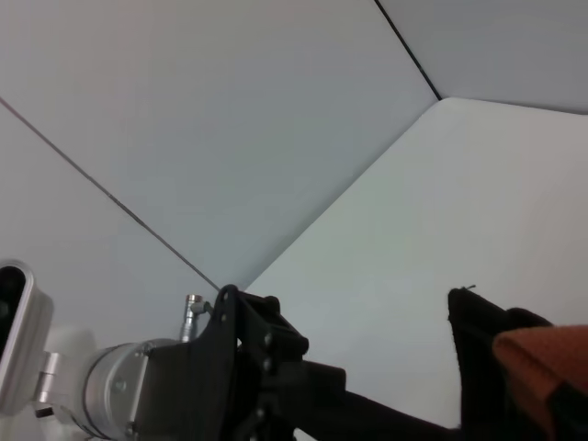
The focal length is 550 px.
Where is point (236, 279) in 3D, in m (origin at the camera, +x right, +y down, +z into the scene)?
(-0.088, 0.080, 0.767)

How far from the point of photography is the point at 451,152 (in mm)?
683

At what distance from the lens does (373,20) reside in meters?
0.734

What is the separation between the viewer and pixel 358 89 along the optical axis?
75.6 cm

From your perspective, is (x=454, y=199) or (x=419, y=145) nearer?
(x=454, y=199)

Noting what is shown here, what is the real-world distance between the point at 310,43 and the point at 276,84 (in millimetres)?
69

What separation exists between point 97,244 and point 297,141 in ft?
0.931

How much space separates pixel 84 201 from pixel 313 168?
11.64 inches

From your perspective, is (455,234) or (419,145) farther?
(419,145)

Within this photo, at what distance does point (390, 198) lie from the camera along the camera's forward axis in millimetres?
696

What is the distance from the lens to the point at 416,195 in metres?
0.668

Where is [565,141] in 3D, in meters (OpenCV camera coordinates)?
(0.268, -0.081, 0.567)

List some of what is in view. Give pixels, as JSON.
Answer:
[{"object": "strap", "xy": [542, 353]}]

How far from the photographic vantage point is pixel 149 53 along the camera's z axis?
636 millimetres

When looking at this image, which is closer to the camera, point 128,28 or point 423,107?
point 128,28

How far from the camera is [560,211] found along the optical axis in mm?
506

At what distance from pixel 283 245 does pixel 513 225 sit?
33.8cm

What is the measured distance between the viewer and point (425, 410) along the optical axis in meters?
0.452
